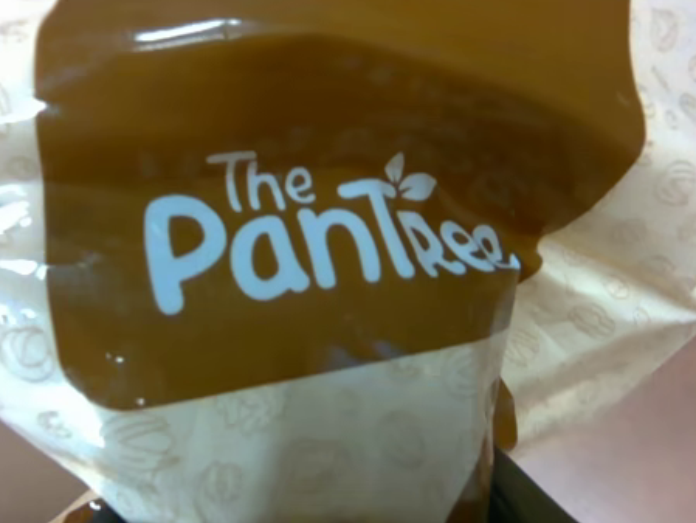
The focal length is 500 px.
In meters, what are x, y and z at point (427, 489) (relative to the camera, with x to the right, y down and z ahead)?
(0.010, 0.030, 0.067)

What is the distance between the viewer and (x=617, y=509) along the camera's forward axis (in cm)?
34.2

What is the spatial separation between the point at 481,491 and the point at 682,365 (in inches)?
13.31

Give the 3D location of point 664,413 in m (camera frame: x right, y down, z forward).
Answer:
(0.209, 0.100, 0.335)

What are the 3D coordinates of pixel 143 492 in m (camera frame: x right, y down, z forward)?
(-0.025, 0.028, 0.060)

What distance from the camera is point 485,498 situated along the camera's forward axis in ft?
0.215

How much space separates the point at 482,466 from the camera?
0.070m

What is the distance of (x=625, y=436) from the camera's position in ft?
1.145

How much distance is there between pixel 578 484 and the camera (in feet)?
1.193

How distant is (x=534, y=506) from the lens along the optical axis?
6.2 cm

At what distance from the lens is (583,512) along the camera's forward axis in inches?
14.09

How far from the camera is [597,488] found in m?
0.355

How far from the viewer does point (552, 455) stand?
38.2 centimetres
